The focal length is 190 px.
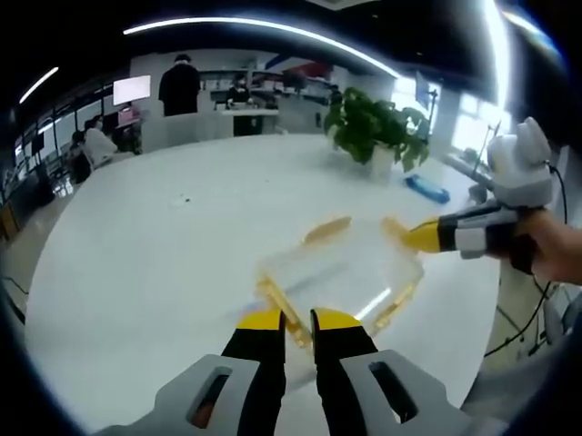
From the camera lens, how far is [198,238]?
11.35 inches

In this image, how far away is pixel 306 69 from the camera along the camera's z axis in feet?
12.40

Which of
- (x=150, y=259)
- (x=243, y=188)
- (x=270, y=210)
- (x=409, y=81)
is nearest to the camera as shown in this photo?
(x=150, y=259)

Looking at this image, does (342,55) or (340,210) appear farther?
(342,55)

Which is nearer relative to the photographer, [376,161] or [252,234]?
[252,234]

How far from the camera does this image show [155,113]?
7.848 ft

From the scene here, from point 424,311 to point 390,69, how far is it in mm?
5510

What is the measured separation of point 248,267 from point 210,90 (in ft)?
13.58

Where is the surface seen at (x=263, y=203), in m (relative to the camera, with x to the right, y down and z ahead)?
(-0.068, -0.031, 0.393)

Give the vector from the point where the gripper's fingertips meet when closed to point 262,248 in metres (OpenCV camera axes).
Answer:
(-0.049, -0.006, 0.164)

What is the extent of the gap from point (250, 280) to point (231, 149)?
2.121ft

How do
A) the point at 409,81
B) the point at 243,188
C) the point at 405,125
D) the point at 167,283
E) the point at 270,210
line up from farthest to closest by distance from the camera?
the point at 409,81, the point at 405,125, the point at 243,188, the point at 270,210, the point at 167,283

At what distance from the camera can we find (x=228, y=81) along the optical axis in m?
3.06

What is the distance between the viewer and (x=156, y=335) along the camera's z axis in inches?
5.71

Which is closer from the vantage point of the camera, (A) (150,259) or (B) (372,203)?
(A) (150,259)

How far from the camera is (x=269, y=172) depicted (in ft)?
1.77

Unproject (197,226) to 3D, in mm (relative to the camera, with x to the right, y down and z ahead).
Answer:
(-175, 13, 312)

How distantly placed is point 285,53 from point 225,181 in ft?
15.71

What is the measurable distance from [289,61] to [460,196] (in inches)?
187.58

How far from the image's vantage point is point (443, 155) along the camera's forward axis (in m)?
3.13

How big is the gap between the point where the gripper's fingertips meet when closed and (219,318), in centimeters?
12.1

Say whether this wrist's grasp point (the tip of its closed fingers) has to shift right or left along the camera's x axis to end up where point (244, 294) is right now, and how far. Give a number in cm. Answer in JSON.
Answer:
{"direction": "left", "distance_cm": 6.1}

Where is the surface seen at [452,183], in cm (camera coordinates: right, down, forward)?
(84.4, -19.1, 78.0)

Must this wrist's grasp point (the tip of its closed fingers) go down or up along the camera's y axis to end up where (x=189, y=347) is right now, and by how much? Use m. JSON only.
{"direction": "down", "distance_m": 0.085}

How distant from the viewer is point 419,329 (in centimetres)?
18.3

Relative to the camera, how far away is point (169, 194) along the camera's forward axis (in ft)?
1.29

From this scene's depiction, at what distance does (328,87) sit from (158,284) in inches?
217.25
